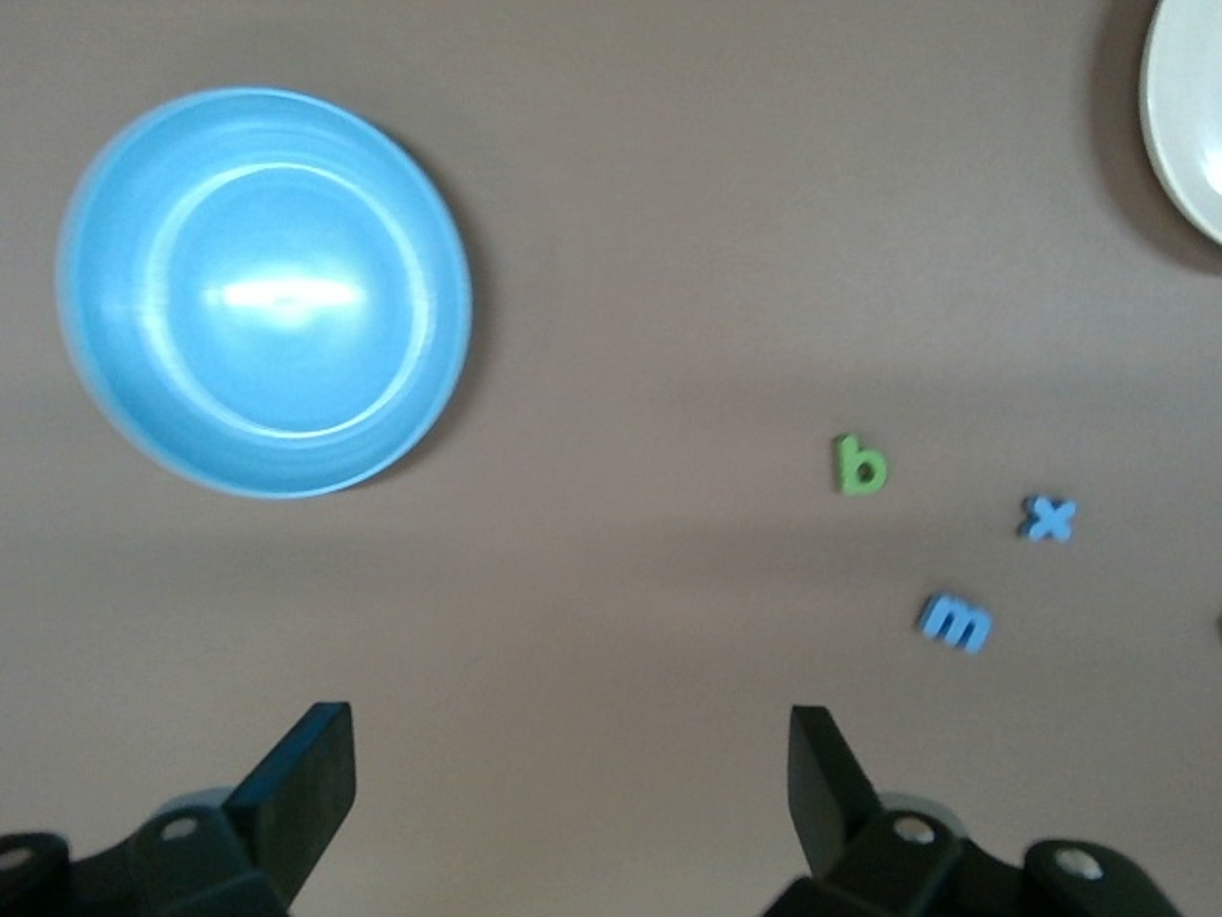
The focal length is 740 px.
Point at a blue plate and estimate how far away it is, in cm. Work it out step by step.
Pixel: (264, 281)
Edge pixels: (60, 293), (468, 293)
Apparent size = 468 − 60 = 408 px
Actual size ≈ 20.1 cm
Depth = focal length × actual size / apparent size = 740 × 20.1 / 408 = 36.5 cm
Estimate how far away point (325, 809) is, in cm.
13.7
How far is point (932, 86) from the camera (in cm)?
37.9
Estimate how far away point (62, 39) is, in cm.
36.4
